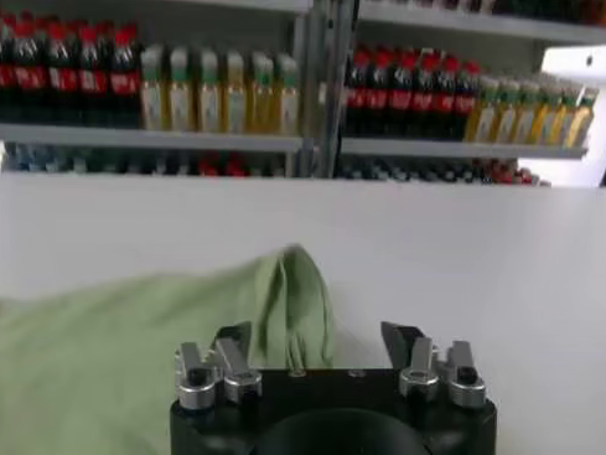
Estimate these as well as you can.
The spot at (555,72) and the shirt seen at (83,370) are 1914 mm apart.
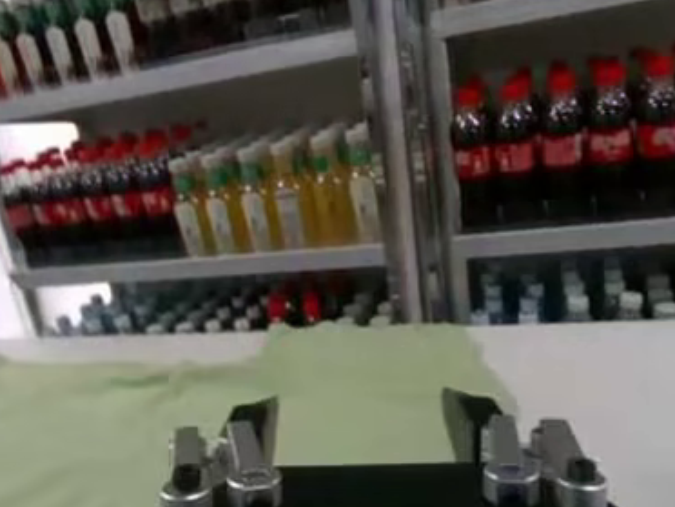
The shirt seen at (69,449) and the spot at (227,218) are 759 mm apart.
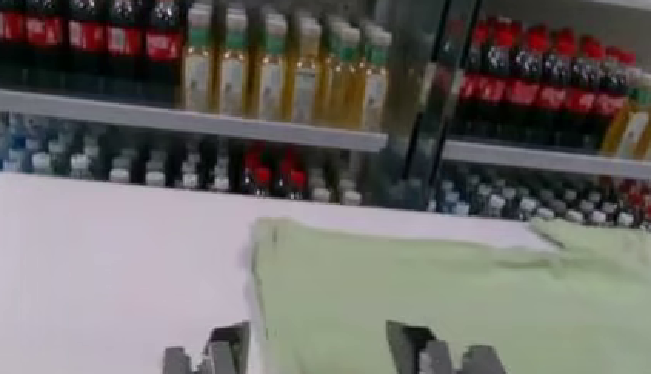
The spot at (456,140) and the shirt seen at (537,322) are 738 mm apart.
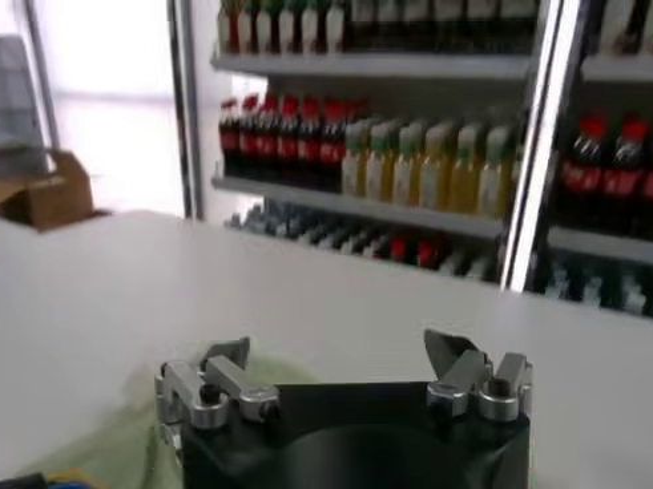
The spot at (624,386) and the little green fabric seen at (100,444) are 390 mm apart.
